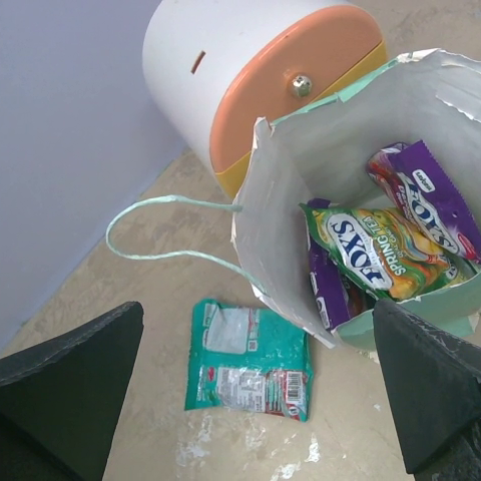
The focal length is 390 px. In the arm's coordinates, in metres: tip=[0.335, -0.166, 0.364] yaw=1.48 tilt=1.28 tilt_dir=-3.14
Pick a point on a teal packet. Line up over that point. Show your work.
Teal packet: at (250, 361)
Going straight down, the gripper lands at: (360, 384)
Offset right in the picture ≈ -0.120 m
Offset up in the picture ≈ 0.027 m
Picture right, in the arm's axes = (cos(yaw), sin(yaw)) = (cos(1.48), sin(1.48)) = (0.091, 0.996)
Picture up, in the arm's axes = (-sin(yaw), cos(yaw)) = (-0.996, 0.091)
Move = offset right * picture right + offset up * picture up = -0.120 * (0.091, 0.996) + 0.027 * (-0.996, 0.091) = (-0.038, -0.117) m
Target = tip + move = (0.335, -0.166) + (-0.038, -0.117) = (0.297, -0.283) m
Distance to move = sqrt((-0.038)^2 + (-0.117)^2) = 0.123 m
Lined up to begin with (within 0.02 m)? 0.123 >= 0.02, so no
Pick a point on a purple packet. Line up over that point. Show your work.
Purple packet: at (341, 300)
Going straight down, the gripper lands at: (360, 384)
Offset right in the picture ≈ 0.003 m
Offset up in the picture ≈ 0.063 m
Picture right, in the arm's axes = (cos(yaw), sin(yaw)) = (cos(1.48), sin(1.48)) = (0.091, 0.996)
Picture up, in the arm's axes = (-sin(yaw), cos(yaw)) = (-0.996, 0.091)
Move = offset right * picture right + offset up * picture up = 0.003 * (0.091, 0.996) + 0.063 * (-0.996, 0.091) = (-0.062, 0.009) m
Target = tip + move = (0.335, -0.166) + (-0.062, 0.009) = (0.273, -0.157) m
Distance to move = sqrt((-0.062)^2 + 0.009^2) = 0.063 m
Lined up to begin with (within 0.02 m)? 0.063 >= 0.02, so no
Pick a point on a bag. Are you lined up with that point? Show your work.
Bag: at (457, 102)
Going straight down, the gripper lands at: (360, 384)
Offset right in the picture ≈ 0.117 m
Offset up in the picture ≈ 0.182 m
Picture right, in the arm's axes = (cos(yaw), sin(yaw)) = (cos(1.48), sin(1.48)) = (0.091, 0.996)
Picture up, in the arm's axes = (-sin(yaw), cos(yaw)) = (-0.996, 0.091)
Move = offset right * picture right + offset up * picture up = 0.117 * (0.091, 0.996) + 0.182 * (-0.996, 0.091) = (-0.171, 0.133) m
Target = tip + move = (0.335, -0.166) + (-0.171, 0.133) = (0.164, -0.033) m
Distance to move = sqrt((-0.171)^2 + 0.133^2) = 0.217 m
Lined up (within 0.02 m)? 0.217 >= 0.02, so no
